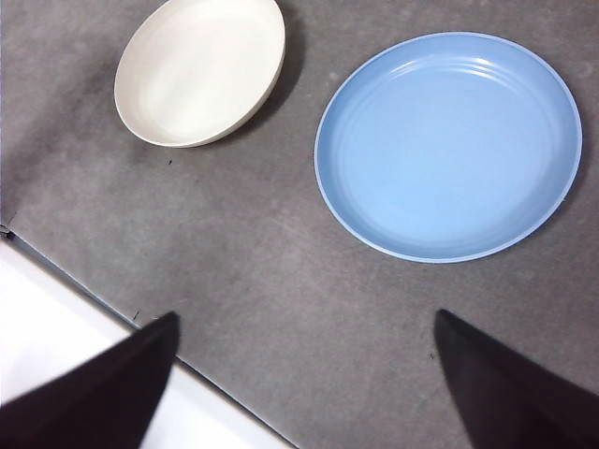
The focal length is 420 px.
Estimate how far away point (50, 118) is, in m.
0.519
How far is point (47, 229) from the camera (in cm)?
46.5
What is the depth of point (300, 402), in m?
0.329
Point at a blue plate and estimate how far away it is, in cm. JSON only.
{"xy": [449, 144], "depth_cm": 35.3}
